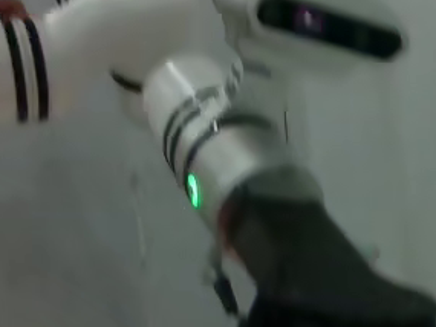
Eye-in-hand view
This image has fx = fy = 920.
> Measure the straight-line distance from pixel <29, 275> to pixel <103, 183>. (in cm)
I'd say 26.9 cm.
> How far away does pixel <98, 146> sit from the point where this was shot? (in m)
Looks like 2.193 m.
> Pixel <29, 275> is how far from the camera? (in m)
That's 2.192 m.
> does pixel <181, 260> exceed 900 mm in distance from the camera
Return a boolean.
True
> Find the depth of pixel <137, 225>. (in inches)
87.3 in from the camera.
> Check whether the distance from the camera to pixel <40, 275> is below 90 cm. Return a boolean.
False
